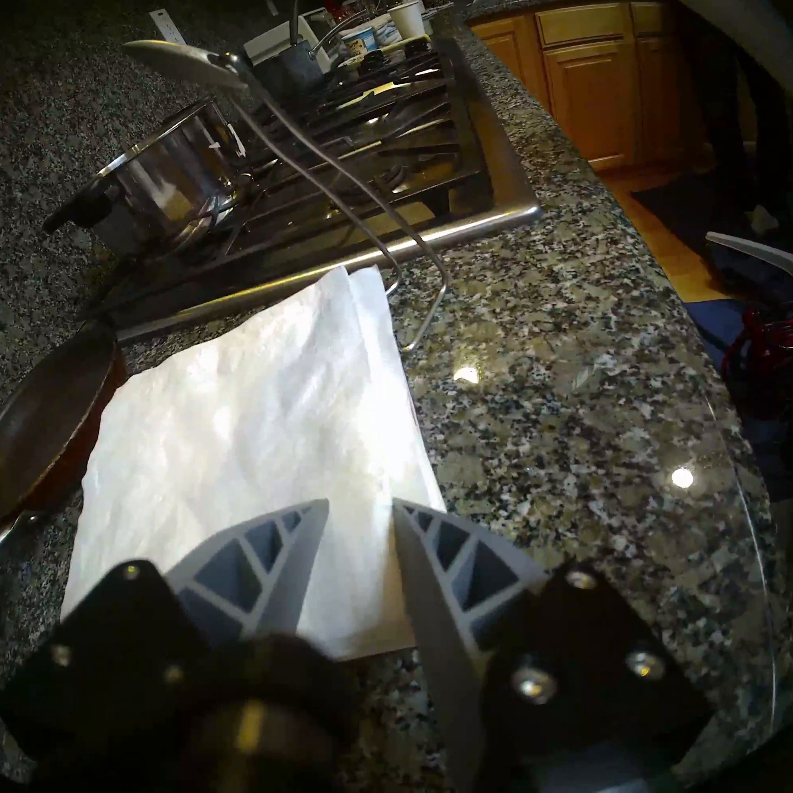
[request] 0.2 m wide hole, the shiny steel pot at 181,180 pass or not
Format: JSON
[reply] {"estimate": true}
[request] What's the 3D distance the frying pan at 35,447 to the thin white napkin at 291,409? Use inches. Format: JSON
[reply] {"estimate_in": 12.6}
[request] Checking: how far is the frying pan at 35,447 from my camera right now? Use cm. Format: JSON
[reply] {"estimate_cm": 32.6}
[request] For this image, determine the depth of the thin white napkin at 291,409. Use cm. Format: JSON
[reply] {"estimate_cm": 16.3}
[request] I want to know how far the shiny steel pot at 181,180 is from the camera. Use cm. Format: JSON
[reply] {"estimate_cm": 35.1}
